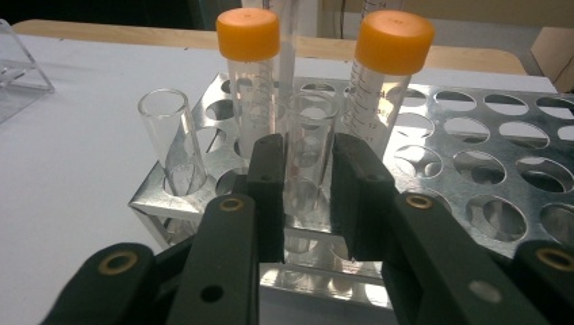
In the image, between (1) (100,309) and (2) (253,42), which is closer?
(1) (100,309)

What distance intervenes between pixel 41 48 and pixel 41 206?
0.31 meters

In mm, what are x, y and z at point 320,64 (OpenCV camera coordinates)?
(37, -109, 328)

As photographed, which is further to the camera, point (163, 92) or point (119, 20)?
point (119, 20)

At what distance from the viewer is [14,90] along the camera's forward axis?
0.31 m

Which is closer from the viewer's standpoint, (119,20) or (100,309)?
(100,309)

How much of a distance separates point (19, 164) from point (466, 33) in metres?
2.34

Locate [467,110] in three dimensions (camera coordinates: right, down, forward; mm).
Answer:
(89, -26, 144)

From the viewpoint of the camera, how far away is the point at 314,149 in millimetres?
87

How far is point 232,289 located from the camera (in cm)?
4.8

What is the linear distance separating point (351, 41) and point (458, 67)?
13.6 cm

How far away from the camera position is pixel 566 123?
0.437 feet

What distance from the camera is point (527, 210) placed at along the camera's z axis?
9.4 cm

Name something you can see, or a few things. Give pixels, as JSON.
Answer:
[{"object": "uncapped clear tube", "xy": [309, 129]}]

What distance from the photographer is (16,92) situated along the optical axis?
1.018ft

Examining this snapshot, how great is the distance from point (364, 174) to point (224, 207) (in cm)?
3.7

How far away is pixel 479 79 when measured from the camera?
29.2cm

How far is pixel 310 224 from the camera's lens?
0.09 meters
